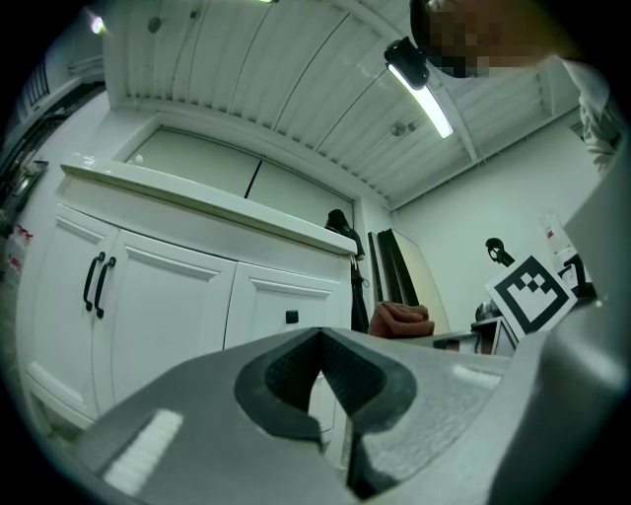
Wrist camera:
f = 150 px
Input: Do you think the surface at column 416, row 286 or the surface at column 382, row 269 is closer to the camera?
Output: The surface at column 416, row 286
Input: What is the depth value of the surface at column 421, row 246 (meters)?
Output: Approximately 2.29 m
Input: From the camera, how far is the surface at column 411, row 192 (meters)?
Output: Approximately 2.51 m
